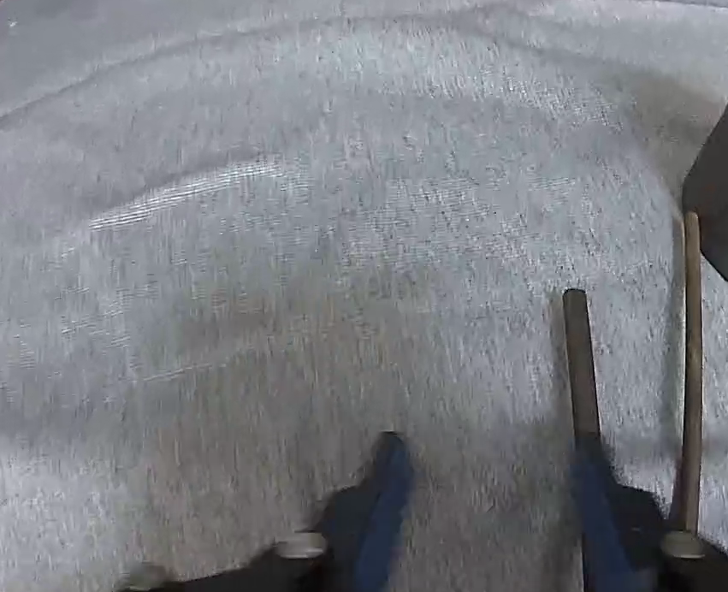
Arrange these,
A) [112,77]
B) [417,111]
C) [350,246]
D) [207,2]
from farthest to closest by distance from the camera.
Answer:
1. [207,2]
2. [112,77]
3. [417,111]
4. [350,246]

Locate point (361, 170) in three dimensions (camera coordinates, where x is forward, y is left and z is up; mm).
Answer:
(186, 2, 45)

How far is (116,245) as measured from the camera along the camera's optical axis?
0.177 metres

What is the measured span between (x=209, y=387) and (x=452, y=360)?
7.2 cm

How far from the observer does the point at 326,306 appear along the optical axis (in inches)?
6.27

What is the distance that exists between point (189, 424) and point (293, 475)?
35 mm

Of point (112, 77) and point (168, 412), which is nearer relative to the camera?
point (168, 412)

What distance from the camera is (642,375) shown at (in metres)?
0.141

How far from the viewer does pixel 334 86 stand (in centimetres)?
21.1

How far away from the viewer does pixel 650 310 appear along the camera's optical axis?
15.2 cm

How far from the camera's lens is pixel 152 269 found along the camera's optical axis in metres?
0.171

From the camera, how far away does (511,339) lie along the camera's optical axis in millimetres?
150

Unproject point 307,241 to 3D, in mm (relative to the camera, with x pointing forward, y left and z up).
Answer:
(172, 19, 18)

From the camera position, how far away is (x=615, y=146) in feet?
0.617

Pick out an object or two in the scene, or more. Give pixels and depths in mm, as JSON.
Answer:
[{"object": "desk", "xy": [314, 110], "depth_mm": 205}]

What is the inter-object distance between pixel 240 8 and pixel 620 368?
258 millimetres

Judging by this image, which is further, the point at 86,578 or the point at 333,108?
the point at 333,108

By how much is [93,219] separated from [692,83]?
0.281 m
